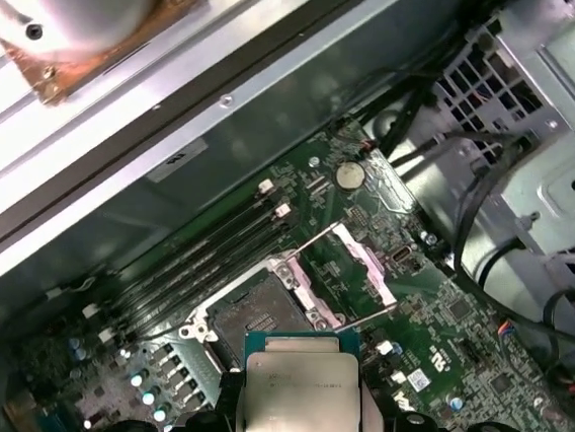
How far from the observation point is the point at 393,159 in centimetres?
31.2

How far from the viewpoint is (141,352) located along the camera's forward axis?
11.03 inches

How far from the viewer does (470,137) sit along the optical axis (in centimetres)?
29.4

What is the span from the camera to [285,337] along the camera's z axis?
15.6 cm

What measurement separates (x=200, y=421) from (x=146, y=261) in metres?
0.198

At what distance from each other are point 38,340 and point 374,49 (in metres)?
0.296

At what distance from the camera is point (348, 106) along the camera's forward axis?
0.297 meters

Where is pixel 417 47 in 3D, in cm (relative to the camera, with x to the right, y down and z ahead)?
(8.8, -11.4, 27.5)

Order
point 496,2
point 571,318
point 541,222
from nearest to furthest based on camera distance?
point 541,222
point 496,2
point 571,318

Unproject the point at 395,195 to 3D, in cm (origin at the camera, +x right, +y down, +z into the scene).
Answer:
(7.8, -1.5, 29.4)

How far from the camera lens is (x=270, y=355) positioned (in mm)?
152

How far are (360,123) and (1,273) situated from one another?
25.1 centimetres

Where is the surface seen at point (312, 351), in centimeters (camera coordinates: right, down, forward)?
(1.0, 5.3, 15.5)

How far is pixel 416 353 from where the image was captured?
28.1cm

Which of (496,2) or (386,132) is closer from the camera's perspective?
(496,2)

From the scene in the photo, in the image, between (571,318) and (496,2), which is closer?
(496,2)

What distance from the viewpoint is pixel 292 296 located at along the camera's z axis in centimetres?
28.1

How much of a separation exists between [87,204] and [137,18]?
0.756 ft

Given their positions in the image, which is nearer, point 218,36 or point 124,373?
point 124,373

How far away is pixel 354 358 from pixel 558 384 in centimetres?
21.3

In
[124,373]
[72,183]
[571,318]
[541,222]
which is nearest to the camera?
[72,183]

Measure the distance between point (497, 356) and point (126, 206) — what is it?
26.5 centimetres

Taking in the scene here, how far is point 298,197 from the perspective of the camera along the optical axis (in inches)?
11.54
